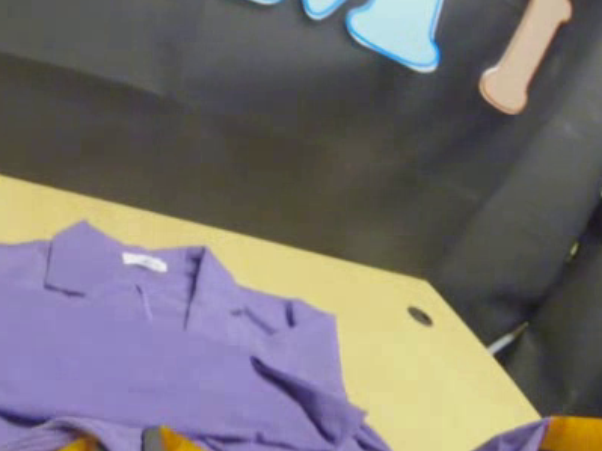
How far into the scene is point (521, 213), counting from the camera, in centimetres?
Approximately 98.3 centimetres.
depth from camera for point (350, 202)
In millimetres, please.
Approximately 834 millimetres.
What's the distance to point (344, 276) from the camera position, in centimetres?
Approximately 82.6 centimetres.
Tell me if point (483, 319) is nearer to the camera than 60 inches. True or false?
True.
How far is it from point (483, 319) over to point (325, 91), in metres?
Approximately 0.681 metres.
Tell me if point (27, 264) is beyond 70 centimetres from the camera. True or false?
False.
